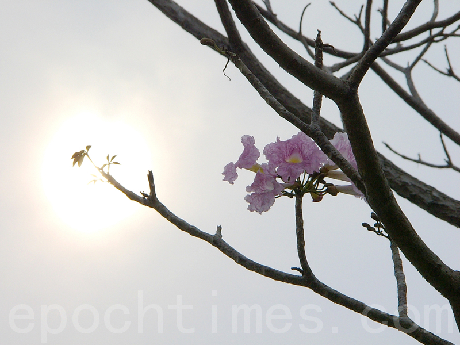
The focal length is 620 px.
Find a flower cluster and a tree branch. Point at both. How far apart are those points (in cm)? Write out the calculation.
Flower cluster: at (291, 169), depth ≈ 70.4 cm
Tree branch: at (399, 279), depth ≈ 75.8 cm
Gap across the image ≈ 19.1 cm
Depth gap = 75.8 − 70.4 = 5.4 cm
Straight-line distance = √(gap across the image² + depth gap²) = √(19.1² + 5.4²) = 19.8 cm
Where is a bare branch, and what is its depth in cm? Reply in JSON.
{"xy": [317, 93], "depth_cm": 73.5}
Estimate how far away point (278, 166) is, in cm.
71.3
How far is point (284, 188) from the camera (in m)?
0.719
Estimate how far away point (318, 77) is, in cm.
60.6
